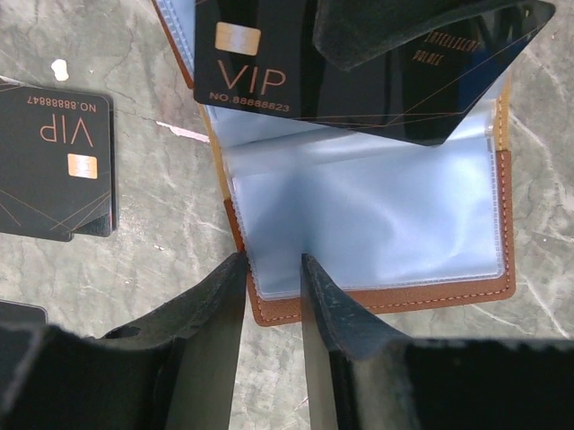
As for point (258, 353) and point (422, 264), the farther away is point (258, 353).
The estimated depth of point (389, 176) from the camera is five inches.
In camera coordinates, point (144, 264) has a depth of six inches.
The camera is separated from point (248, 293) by six inches.
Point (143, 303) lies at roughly seven inches from the camera.
